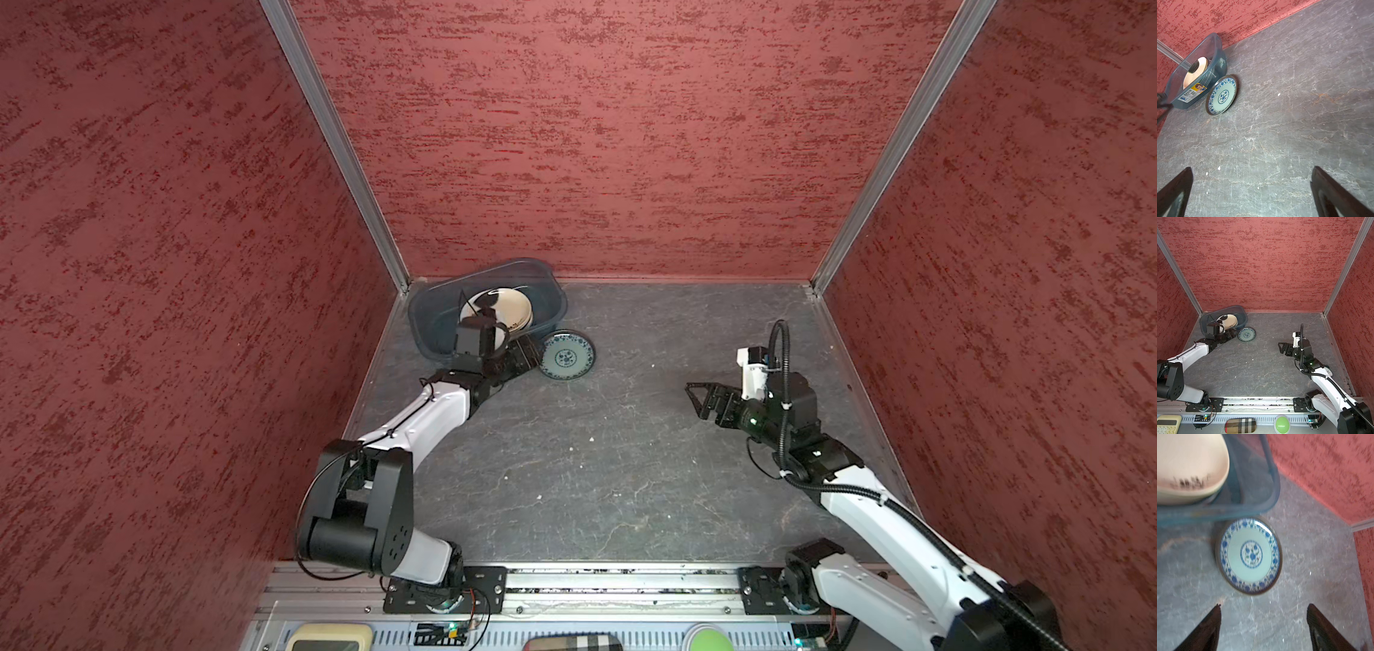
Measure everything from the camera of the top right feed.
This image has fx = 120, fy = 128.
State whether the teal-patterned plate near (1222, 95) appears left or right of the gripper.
Left, as far as I can tell.
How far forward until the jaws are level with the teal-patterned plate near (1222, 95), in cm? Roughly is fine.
Approximately 35 cm.
